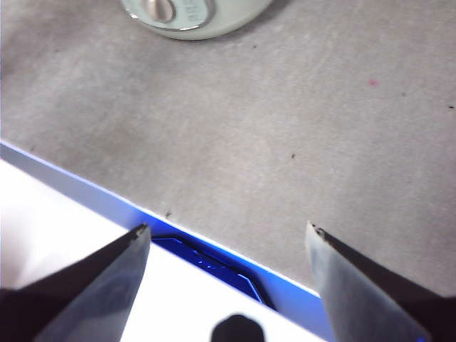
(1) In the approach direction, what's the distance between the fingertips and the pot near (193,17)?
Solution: 29.8 cm
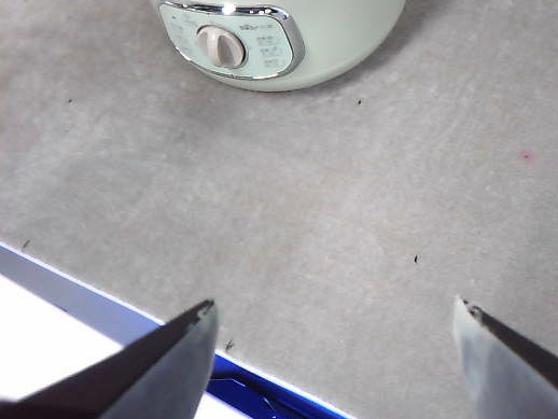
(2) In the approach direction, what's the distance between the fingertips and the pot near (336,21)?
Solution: 30.6 cm
